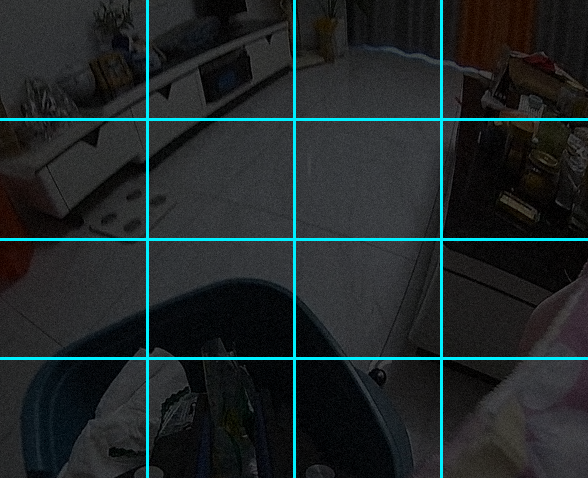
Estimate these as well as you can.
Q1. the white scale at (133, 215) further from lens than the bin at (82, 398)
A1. yes

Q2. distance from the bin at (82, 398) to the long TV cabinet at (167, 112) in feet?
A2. 5.3 feet

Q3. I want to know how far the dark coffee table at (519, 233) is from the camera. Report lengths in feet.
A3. 2.2 feet

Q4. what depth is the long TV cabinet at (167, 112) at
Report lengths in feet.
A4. 5.2 feet

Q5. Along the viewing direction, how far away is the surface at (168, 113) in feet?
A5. 5.3 feet

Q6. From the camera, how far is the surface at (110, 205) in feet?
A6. 4.7 feet

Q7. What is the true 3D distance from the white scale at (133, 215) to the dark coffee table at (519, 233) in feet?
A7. 4.3 feet

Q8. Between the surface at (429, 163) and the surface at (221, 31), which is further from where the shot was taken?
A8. the surface at (221, 31)

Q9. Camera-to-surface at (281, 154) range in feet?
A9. 5.4 feet

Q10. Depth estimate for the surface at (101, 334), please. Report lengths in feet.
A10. 0.7 feet

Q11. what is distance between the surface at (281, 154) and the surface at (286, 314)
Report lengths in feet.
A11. 4.9 feet

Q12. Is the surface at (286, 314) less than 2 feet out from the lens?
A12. yes

